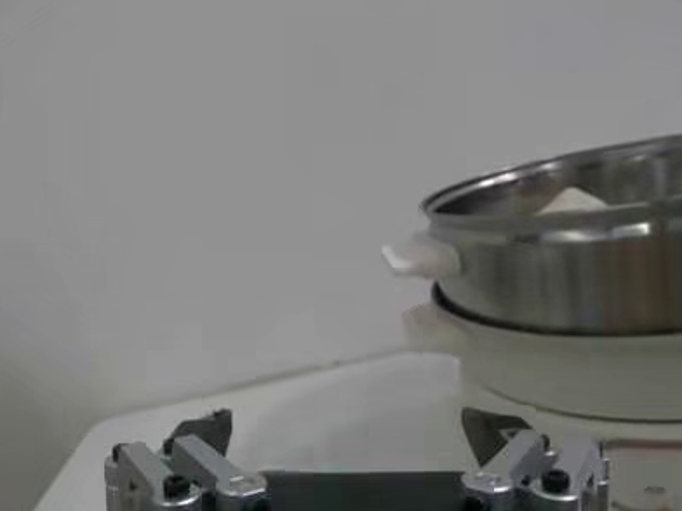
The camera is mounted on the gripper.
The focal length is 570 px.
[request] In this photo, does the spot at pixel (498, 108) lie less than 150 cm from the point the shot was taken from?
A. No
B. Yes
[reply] B
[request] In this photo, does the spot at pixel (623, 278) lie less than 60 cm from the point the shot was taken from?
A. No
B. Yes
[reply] B
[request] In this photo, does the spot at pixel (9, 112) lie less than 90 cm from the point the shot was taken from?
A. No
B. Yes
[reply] B
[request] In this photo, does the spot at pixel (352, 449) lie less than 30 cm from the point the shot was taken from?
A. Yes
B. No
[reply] B
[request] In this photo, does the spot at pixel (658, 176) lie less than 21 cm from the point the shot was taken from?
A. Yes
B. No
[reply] B
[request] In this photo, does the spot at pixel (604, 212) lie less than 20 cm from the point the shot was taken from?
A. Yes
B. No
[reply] B
